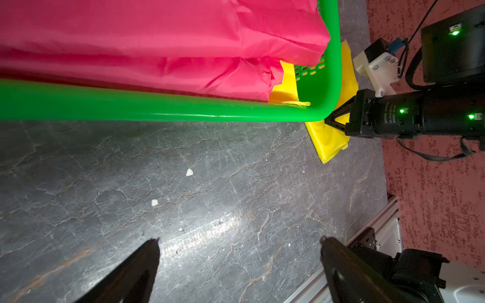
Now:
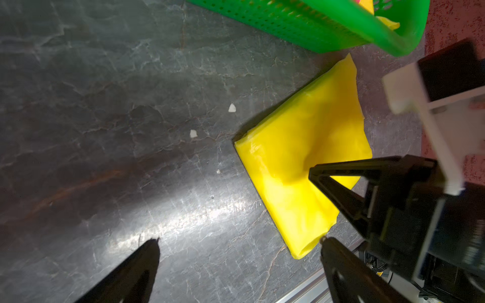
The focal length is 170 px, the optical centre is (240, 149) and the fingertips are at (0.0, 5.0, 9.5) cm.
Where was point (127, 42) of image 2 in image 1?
[90, 143]
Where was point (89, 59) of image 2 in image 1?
[58, 165]
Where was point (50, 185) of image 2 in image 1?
[28, 276]
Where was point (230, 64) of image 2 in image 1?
[185, 136]
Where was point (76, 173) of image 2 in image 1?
[50, 260]
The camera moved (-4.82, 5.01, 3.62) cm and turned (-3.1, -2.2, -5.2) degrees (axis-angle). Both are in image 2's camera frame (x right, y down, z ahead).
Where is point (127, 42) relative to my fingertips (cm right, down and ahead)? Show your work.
In image 1: (90, 143)
Lens distortion: small
Corrected for the turn = (90, 143) rotated by (3.1, 2.2, 5.2) degrees = (102, 121)
Disparity in y = 121 - 42 = 79 px
Pixels from centre = 121 - 149 = -28 px
Depth = (focal length * move down - pixels from centre * move ahead) / disparity = (170 * 5.01 - (-28) * 3.62) / 79 = (851.7 - (-101.36)) / 79 = 953.06 / 79 = 12.1 cm
Right of the camera: about -8.1 cm
Down from the camera: about -7.2 cm
From the fingertips = (right, down, depth) - fingertips = (-8.1, -7.2, 12.1) - (0.0, 5.0, 9.5) = (-8.1, -12.2, 2.6) cm
Between the fingers? no
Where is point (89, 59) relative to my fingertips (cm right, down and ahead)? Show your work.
In image 1: (58, 165)
Lens distortion: small, but non-square pixels can throw off triangulation
Depth: about 12.0 cm
Right of the camera: about -10.7 cm
Down from the camera: about -6.0 cm
From the fingertips = (right, down, depth) - fingertips = (-10.7, -6.0, 12.0) - (0.0, 5.0, 9.5) = (-10.7, -11.0, 2.5) cm
Between the fingers? no
